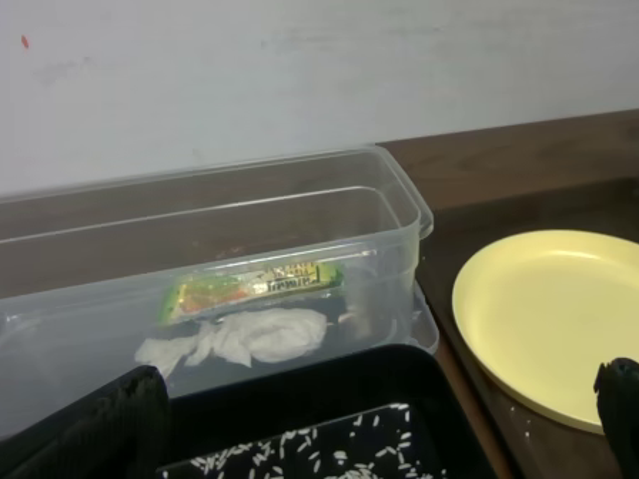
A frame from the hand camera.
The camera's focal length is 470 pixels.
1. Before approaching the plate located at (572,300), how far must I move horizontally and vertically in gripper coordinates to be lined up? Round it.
Right by 14 cm / down by 13 cm.
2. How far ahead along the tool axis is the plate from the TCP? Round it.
About 21 cm.
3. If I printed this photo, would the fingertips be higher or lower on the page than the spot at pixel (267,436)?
Higher.
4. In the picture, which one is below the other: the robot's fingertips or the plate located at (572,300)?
The robot's fingertips.
